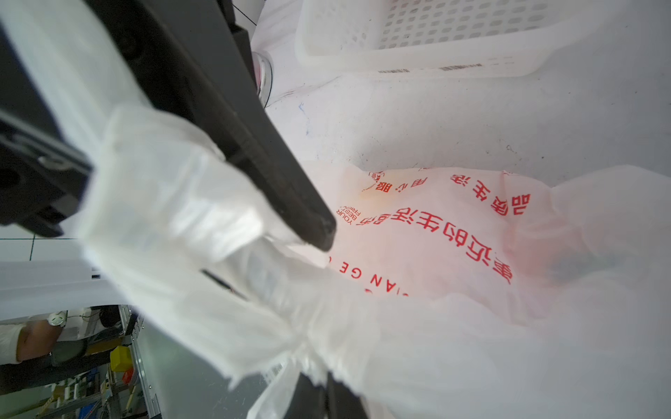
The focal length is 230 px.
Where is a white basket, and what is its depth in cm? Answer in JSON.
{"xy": [339, 37], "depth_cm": 30.3}
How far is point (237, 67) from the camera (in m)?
0.064
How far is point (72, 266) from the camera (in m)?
0.283
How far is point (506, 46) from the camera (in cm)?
15.6
